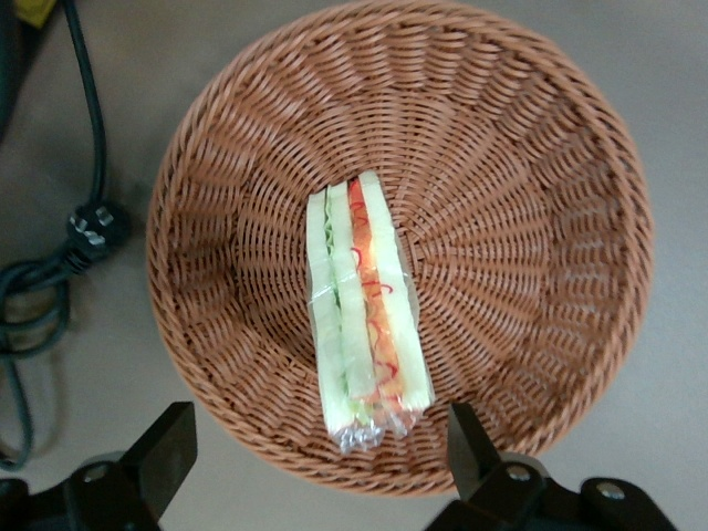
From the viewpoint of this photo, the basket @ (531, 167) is 11 inches away.
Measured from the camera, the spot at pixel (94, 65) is 12 inches away.
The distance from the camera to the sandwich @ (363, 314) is 8 inches.
